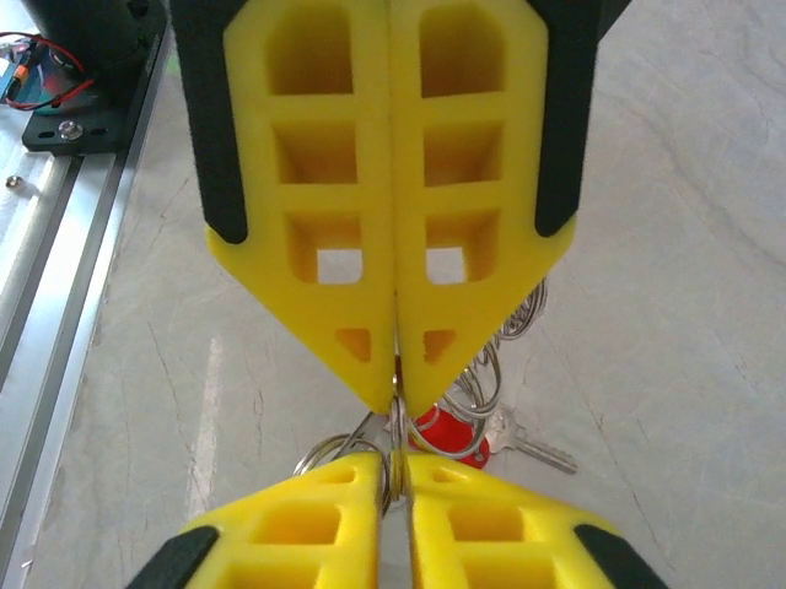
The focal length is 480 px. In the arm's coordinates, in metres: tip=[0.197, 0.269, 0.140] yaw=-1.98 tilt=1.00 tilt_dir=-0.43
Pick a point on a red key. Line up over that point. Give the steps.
Red key: pixel (443, 430)
Where the gripper would land: (387, 537)
Offset right in the picture ≈ 0.024 m
Offset up in the picture ≈ 0.038 m
Picture right, in the arm's axes = (cos(yaw), sin(yaw)) = (cos(-1.98), sin(-1.98)) = (-0.398, -0.917)
Picture up, in the arm's axes = (-sin(yaw), cos(yaw)) = (0.917, -0.398)
Move = offset right * picture right + offset up * picture up = 0.024 * (-0.398, -0.917) + 0.038 * (0.917, -0.398) = (0.025, -0.037) m
Goal = tip + move = (0.197, 0.269) + (0.025, -0.037) = (0.222, 0.232) m
Distance to move = sqrt(0.025^2 + (-0.037)^2) = 0.045 m
Lined up already (within 0.02 m)? 0.045 >= 0.02, so no
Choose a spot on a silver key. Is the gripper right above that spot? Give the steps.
Silver key: pixel (506, 435)
Where the gripper would land: (387, 537)
Offset right in the picture ≈ 0.056 m
Offset up in the picture ≈ 0.043 m
Picture right, in the arm's axes = (cos(yaw), sin(yaw)) = (cos(-1.98), sin(-1.98)) = (-0.398, -0.917)
Picture up, in the arm's axes = (-sin(yaw), cos(yaw)) = (0.917, -0.398)
Move = offset right * picture right + offset up * picture up = 0.056 * (-0.398, -0.917) + 0.043 * (0.917, -0.398) = (0.017, -0.068) m
Goal = tip + move = (0.197, 0.269) + (0.017, -0.068) = (0.214, 0.201) m
Distance to move = sqrt(0.017^2 + (-0.068)^2) = 0.070 m
Lined up (within 0.02 m)? 0.070 >= 0.02, so no
